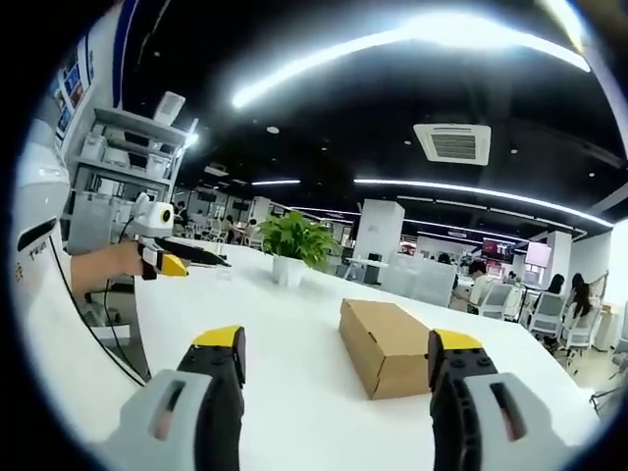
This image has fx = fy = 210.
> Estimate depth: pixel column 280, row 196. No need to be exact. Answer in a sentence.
The distance from the camera to pixel column 280, row 196 is 5.5 m.
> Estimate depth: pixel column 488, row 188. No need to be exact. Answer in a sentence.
The distance from the camera to pixel column 488, row 188 is 3.0 m.
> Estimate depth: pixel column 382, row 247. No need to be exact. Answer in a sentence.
The distance from the camera to pixel column 382, row 247 is 5.2 m.
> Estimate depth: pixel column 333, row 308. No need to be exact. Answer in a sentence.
The distance from the camera to pixel column 333, row 308 is 0.7 m.
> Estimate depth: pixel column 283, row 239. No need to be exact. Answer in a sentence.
The distance from the camera to pixel column 283, row 239 is 0.8 m.
